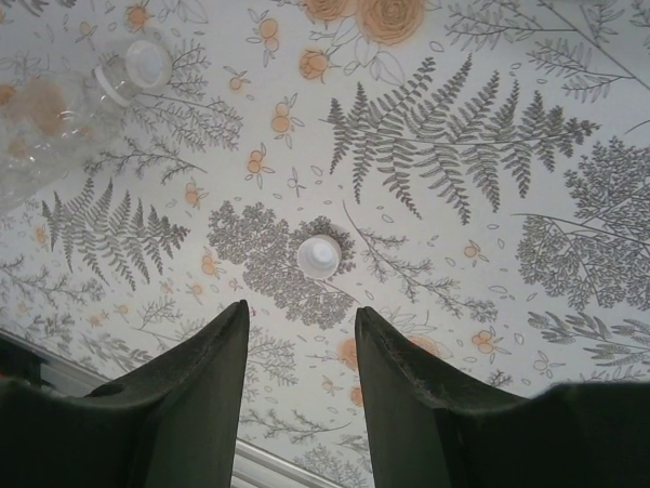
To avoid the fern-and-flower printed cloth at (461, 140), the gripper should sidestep left.
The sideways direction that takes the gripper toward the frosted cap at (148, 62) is left.
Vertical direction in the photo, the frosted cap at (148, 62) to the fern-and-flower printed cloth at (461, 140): down.
